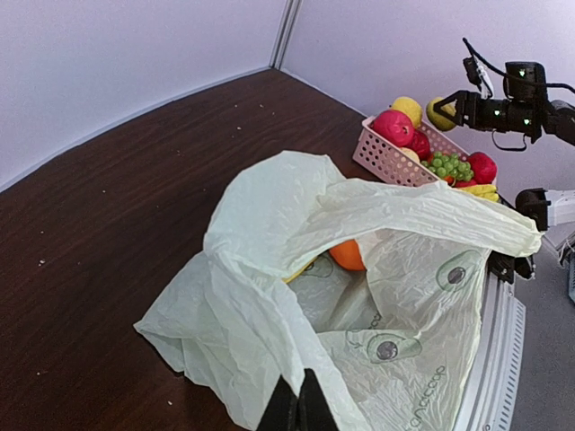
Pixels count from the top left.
What's the range from the camera to the spot at pixel (x=207, y=59)? -> ~60 cm.
What's the range from the camera to the spot at pixel (x=502, y=21)? -> ~46 cm.
What's the range from the camera to the spot at pixel (x=423, y=316)? -> ~29 cm.
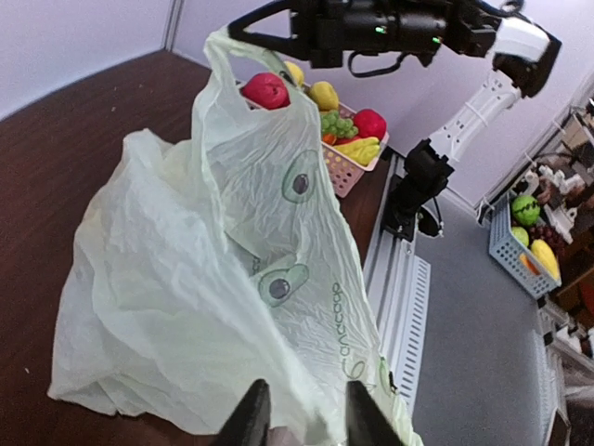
What's the range from the camera to the spot at pixel (x=345, y=22)? -> ~22 cm.
What's the range from the camera to the spot at pixel (x=526, y=176)? -> ~67 cm.
What's the range from the camera to the spot at pixel (x=511, y=414)? -> ~39 cm.
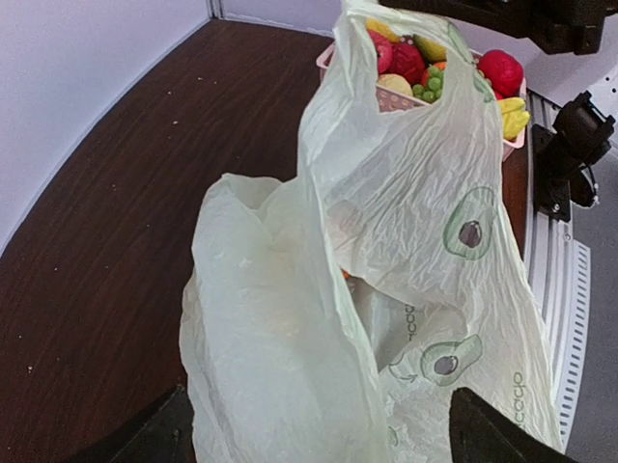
What's the range from the camera to the spot at pixel (x=506, y=427)? -> ~6 cm.
What's the range from the camera to the spot at pixel (x=388, y=58)? -> ~38 cm.
What's the range from the camera to the spot at pixel (x=338, y=115)? -> ~16 cm.
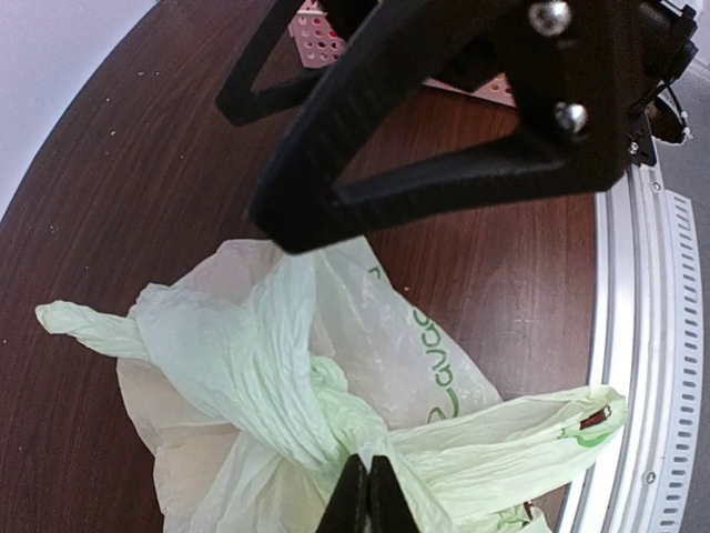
What's the range from the camera to the spot at pixel (x=146, y=472)? -> ~24 cm.
What's the range from the camera to the spot at pixel (x=260, y=413)? -> ~11 cm.
What's the range from the camera to the spot at pixel (x=162, y=237)? -> ~31 cm.
